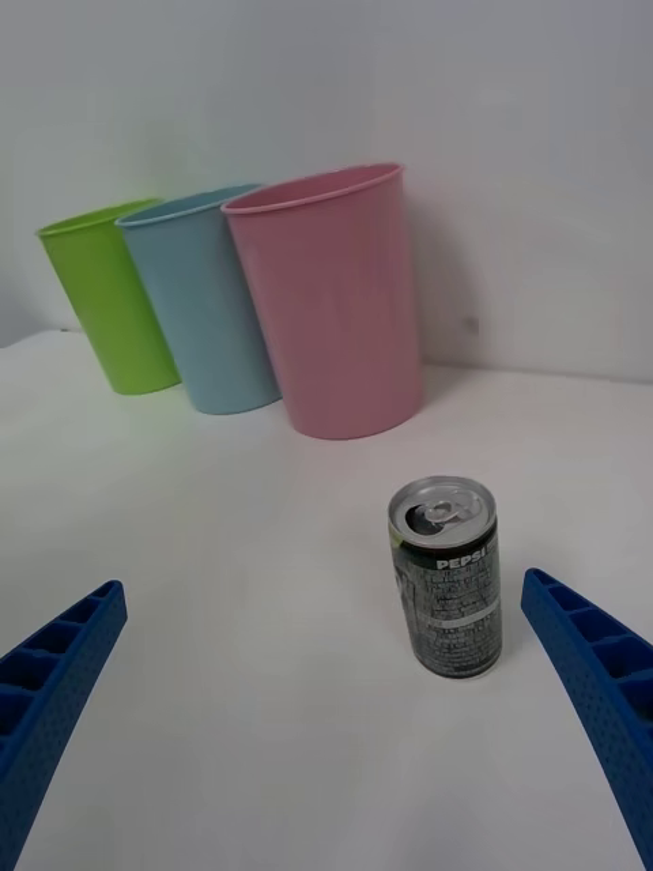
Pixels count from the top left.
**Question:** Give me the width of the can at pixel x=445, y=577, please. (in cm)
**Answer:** 5.1

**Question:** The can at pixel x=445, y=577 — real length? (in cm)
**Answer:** 11.1

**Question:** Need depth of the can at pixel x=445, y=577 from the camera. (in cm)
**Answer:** 24.8

